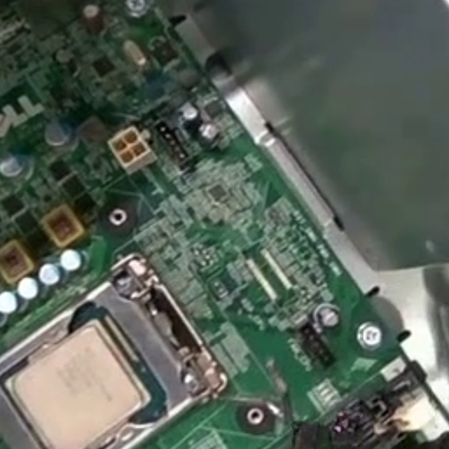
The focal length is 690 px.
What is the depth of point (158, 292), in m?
0.217
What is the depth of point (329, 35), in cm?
13.4
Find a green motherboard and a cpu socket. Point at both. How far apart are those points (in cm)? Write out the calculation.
Green motherboard: at (51, 182), depth ~ 22.0 cm
Cpu socket: at (82, 392), depth ~ 20.5 cm
Offset in the image plane ~ 6.4 cm
Depth offset = 22.0 - 20.5 = 1.5 cm
Distance = sqrt(offset in the image plane**2 + depth offset**2) = sqrt(6.4**2 + 1.5**2) = 6.6 cm
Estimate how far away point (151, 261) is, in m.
0.217
